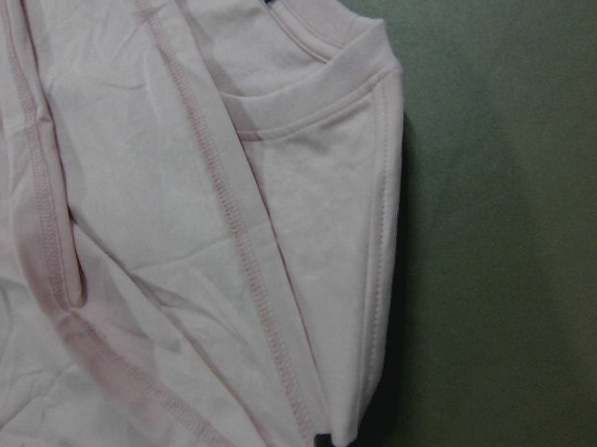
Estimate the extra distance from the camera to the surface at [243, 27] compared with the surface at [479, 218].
Roughly 3.1 cm farther from the camera.
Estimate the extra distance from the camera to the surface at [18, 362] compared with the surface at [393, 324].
Roughly 5.7 cm farther from the camera.
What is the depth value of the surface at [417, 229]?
The camera is 19.1 cm from the surface at [417, 229].
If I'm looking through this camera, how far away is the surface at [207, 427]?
Around 21.7 cm.
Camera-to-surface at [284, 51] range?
Its depth is about 21.0 cm.
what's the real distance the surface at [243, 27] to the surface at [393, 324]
roughly 15.8 cm
